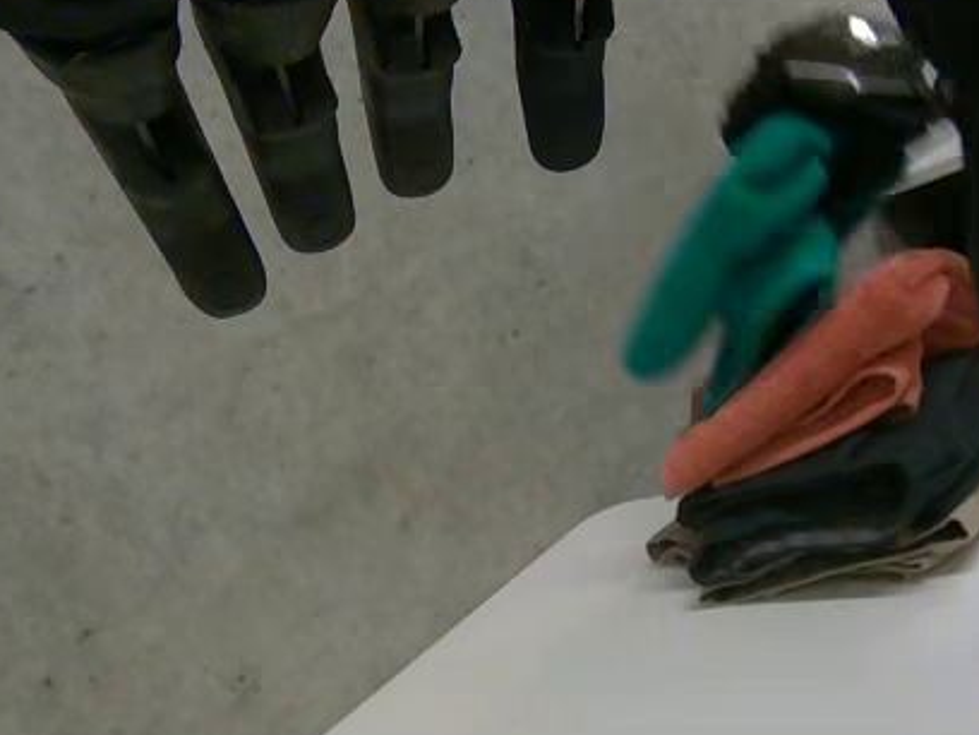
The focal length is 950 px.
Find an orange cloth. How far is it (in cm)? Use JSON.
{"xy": [853, 371], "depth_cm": 55.9}
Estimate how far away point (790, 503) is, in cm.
59.5
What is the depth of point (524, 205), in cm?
101.0
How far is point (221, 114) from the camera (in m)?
0.76
